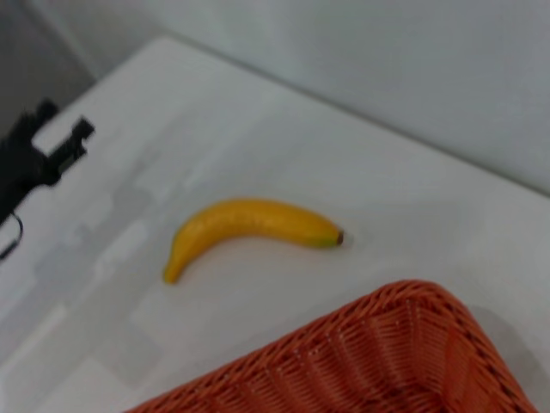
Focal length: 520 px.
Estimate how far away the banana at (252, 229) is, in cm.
52.3
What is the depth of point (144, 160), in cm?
65.7
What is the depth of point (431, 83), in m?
0.462
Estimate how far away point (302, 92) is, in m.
0.639
